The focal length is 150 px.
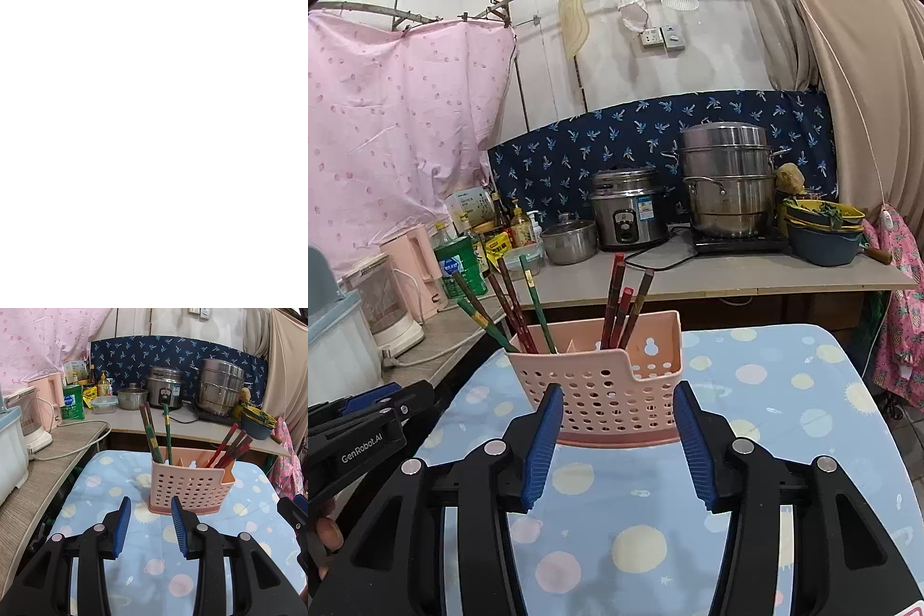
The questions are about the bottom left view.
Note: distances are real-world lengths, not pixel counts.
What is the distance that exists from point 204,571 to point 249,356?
134.9 cm

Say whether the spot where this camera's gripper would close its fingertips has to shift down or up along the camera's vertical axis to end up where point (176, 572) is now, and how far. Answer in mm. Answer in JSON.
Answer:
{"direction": "down", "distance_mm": 178}

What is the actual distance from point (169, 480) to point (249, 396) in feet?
3.062

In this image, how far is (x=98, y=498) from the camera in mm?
351

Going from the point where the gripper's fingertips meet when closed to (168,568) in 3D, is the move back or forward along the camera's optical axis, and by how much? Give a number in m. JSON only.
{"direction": "forward", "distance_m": 0.096}

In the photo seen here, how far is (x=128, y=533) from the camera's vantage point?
0.285 metres

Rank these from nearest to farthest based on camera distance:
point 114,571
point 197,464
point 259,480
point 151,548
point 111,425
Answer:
point 114,571 → point 151,548 → point 197,464 → point 259,480 → point 111,425

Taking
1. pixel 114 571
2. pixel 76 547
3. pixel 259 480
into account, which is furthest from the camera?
pixel 259 480

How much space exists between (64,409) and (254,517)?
86.8cm

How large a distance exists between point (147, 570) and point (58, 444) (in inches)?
18.37

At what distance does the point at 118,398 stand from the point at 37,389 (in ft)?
1.660

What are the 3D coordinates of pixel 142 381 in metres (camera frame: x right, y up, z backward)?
(-0.091, 0.638, -1.023)

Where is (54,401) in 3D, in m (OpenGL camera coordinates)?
(-0.409, 0.253, -0.463)

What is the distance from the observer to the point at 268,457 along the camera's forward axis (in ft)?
2.535

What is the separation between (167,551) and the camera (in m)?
0.257

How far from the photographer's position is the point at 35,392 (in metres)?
0.345

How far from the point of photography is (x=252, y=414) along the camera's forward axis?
64.2 cm

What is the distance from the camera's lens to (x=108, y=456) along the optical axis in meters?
0.509

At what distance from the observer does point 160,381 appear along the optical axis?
752mm

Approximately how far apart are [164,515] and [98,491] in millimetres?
186

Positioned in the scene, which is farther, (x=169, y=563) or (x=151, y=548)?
(x=151, y=548)

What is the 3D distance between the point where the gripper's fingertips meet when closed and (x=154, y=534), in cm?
19.9

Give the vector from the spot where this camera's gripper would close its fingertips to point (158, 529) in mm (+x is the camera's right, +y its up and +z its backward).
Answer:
(15, -114, -169)

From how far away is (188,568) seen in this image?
0.225 meters

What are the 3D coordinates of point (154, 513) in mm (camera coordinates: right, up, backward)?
(2, -123, -333)

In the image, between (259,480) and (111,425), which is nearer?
(259,480)

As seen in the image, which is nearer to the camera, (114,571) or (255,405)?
(114,571)
